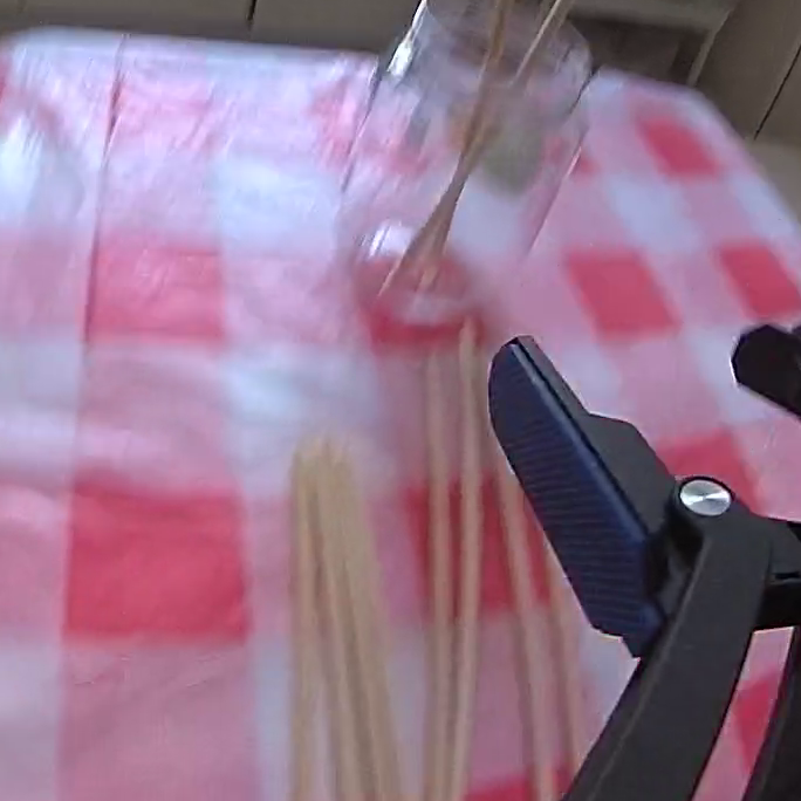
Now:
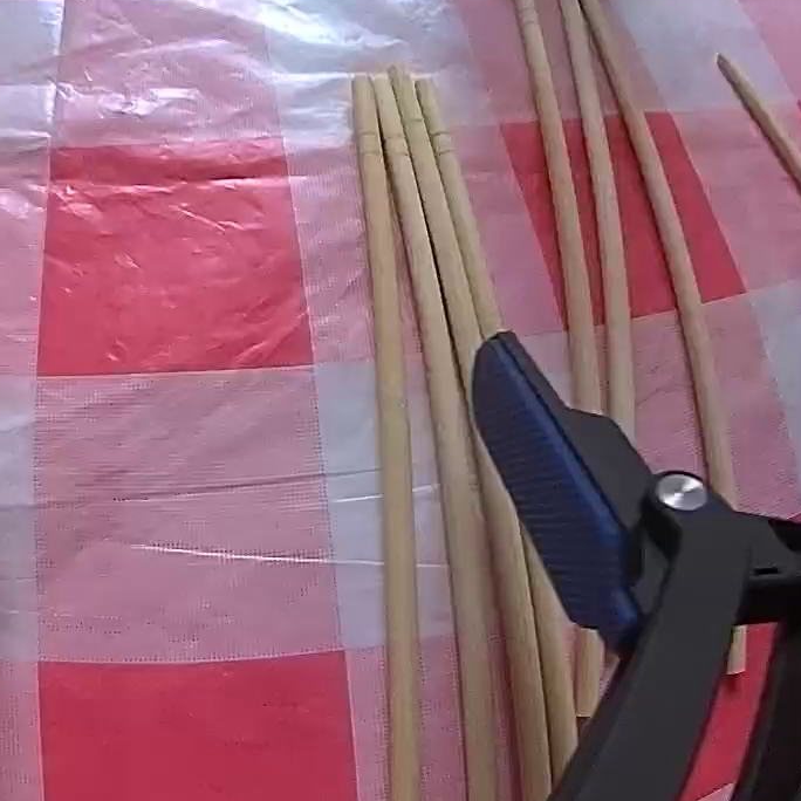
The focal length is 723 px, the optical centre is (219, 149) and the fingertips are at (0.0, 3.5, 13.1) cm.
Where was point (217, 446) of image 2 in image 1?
[182, 699]
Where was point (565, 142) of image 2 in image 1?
[447, 498]
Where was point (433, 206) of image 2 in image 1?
[345, 545]
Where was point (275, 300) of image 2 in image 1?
[225, 607]
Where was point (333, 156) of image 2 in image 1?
[275, 504]
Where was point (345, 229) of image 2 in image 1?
[279, 559]
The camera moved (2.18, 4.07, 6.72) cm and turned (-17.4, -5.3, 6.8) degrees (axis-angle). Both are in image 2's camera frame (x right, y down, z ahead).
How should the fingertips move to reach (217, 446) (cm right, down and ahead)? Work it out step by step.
In image 1: (182, 699)
Lens distortion: noticeable, but triangulation still works here
Corrected for the turn = (182, 699) rotated by (17.4, 5.3, -6.8) degrees = (294, 408)
Disparity in x = 294 - 217 = 77 px
Pixels from centre = 294 - 219 = 75 px
Depth = (focal length * move right - pixels from centre * move ahead) / disparity = (723 * 2.18 - 75 * 6.72) / 77 = (1576.14 - 504) / 77 = 1072.14 / 77 = 13.9 cm
Right of the camera ≈ 0.0 cm
Down from the camera ≈ 6.1 cm
Offset = (right, down, depth) - fingertips = (0.0, 6.1, 13.9) - (0.0, 3.5, 13.1) = (0.0, 2.6, 0.8) cm
Would the fingertips close on that exact spot? no
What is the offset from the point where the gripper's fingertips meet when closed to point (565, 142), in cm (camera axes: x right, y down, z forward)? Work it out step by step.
In image 1: (447, 498)
Lens distortion: too large to triangulate
Estimated depth ≈ 16.8 cm
Right of the camera ≈ 8.7 cm
Down from the camera ≈ -0.2 cm
Offset = (right, down, depth) - fingertips = (8.7, -0.2, 16.8) - (0.0, 3.5, 13.1) = (8.7, -3.7, 3.7) cm
Would the fingertips close on that exact spot? no
